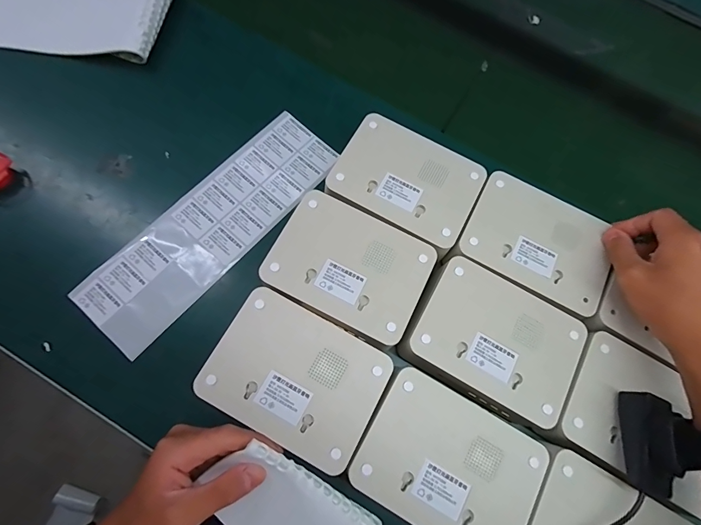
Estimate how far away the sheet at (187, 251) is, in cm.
40.1
